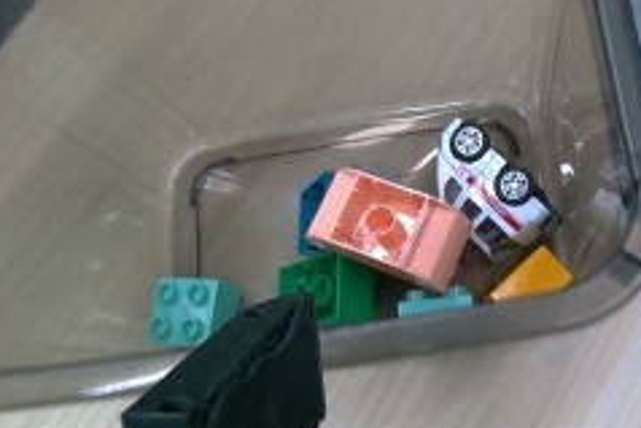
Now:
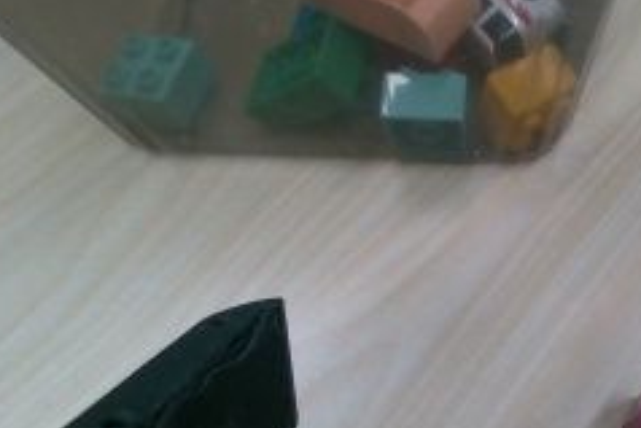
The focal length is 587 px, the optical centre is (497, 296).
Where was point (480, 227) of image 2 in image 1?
[505, 403]
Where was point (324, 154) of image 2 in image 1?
[356, 359]
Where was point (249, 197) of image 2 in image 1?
hidden
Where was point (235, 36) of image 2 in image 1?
hidden
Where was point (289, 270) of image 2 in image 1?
out of view
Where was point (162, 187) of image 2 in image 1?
hidden
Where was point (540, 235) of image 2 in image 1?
[558, 403]
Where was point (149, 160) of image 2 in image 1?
hidden
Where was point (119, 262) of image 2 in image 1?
out of view
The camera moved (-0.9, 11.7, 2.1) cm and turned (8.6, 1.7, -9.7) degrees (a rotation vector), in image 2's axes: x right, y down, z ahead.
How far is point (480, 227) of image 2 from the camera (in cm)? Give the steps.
Same point in image 1: (505, 403)
Lens distortion: small
Without the rotation = (505, 403) rotated by (-8.6, -1.7, 9.7) degrees = (461, 495)
Shift in y = 495 - 227 = 268 px
Pixels from centre = 495 - 296 = 199 px
Depth = (focal length · move down - pixels from centre · move ahead) / shift = (587 · 11.7 - 199 · 2.1) / 268 = (6867.9 - 417.9) / 268 = 6450 / 268 = 24.1 cm
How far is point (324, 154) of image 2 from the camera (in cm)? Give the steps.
Same point in image 1: (356, 359)
Lens distortion: small
Without the rotation = (356, 359) rotated by (-8.6, -1.7, 9.7) degrees = (317, 423)
Shift in y = 423 - 154 = 269 px
Pixels from centre = 423 - 296 = 127 px
Depth = (focal length · move down - pixels from centre · move ahead) / shift = (587 · 11.7 - 127 · 2.1) / 269 = (6867.9 - 266.7) / 269 = 6601.2 / 269 = 24.5 cm
